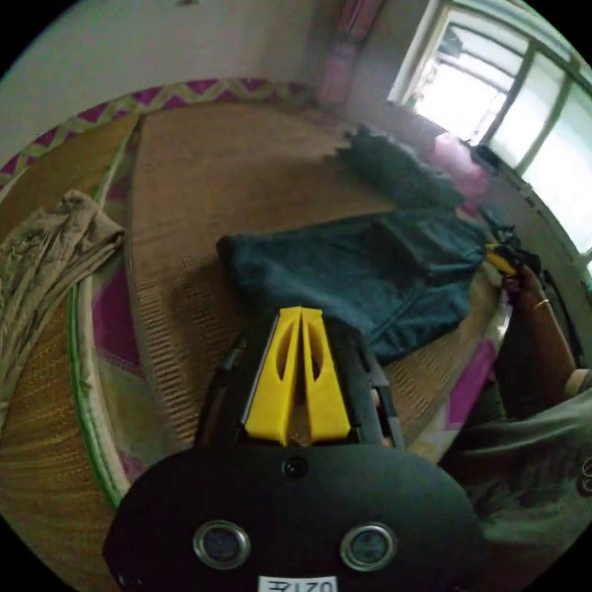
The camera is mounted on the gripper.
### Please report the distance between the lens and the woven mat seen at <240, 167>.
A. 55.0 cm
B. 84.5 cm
A

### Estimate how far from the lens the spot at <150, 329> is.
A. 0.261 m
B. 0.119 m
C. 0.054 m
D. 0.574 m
A

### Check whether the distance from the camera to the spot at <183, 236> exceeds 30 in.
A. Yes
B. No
B

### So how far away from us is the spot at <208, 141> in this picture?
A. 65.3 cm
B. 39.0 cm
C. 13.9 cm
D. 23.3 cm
A

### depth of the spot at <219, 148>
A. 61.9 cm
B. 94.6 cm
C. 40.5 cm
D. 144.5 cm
A

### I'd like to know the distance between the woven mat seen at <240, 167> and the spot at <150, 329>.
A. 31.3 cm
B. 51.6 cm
B

